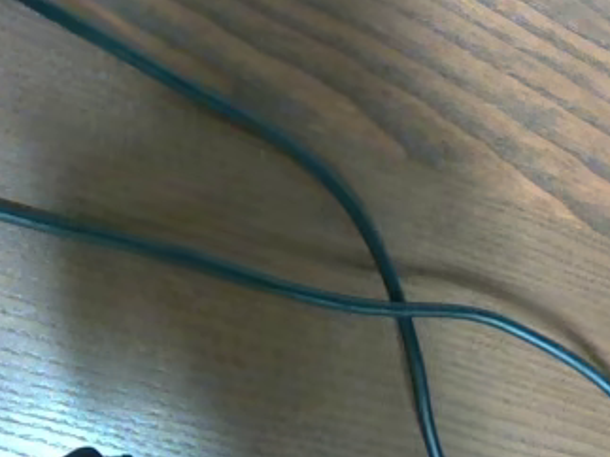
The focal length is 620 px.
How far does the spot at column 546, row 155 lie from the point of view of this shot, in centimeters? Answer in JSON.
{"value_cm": 22.0}
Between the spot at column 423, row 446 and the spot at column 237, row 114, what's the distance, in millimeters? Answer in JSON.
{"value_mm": 125}
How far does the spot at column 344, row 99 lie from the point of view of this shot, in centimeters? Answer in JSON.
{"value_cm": 20.5}
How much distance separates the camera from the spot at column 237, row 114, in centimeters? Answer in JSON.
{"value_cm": 19.4}
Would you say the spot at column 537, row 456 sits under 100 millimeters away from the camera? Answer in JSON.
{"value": false}
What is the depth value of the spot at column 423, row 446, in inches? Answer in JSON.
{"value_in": 7.9}
